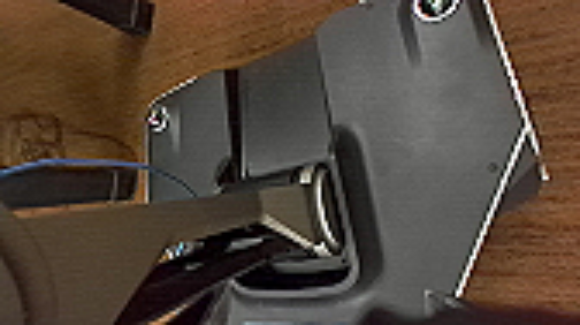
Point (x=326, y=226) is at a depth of 38 cm.
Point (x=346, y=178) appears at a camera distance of 44 cm.
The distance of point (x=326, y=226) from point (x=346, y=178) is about 9 cm.
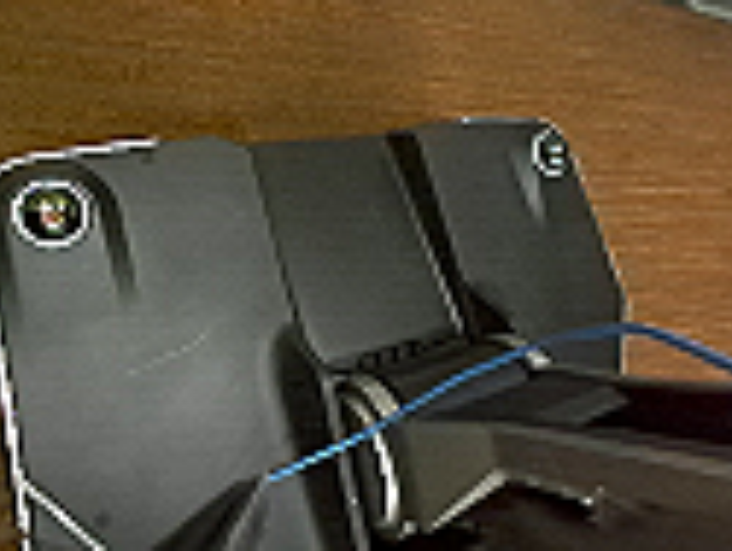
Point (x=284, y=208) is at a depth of 53 cm.
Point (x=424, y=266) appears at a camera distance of 58 cm.
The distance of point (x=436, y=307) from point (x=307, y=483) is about 23 cm.
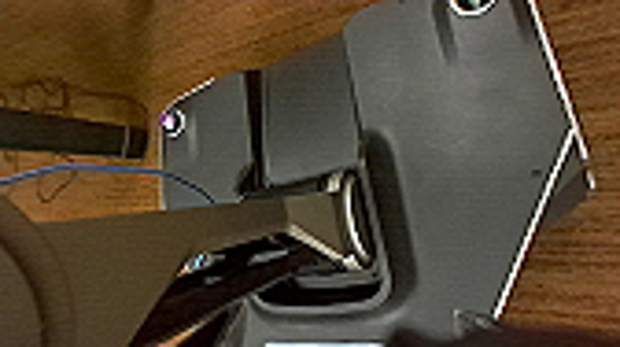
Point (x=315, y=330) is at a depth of 45 cm.
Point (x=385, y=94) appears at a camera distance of 46 cm.
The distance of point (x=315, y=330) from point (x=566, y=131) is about 38 cm.
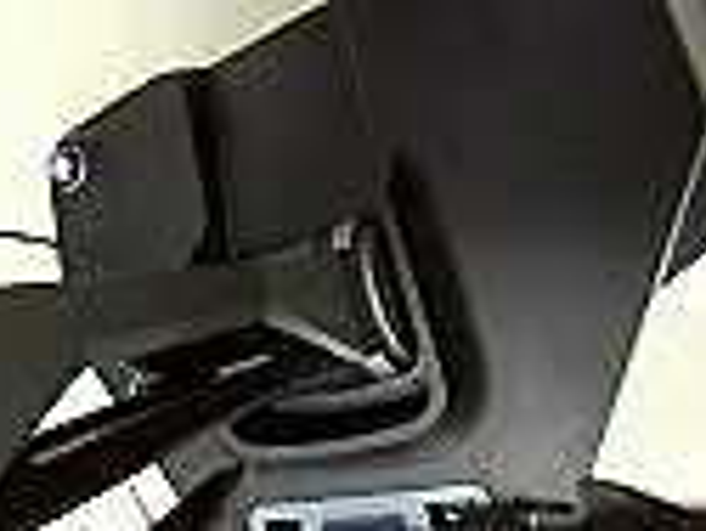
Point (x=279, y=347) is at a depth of 32 cm.
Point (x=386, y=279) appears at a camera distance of 37 cm.
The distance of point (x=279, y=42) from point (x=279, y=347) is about 37 cm.
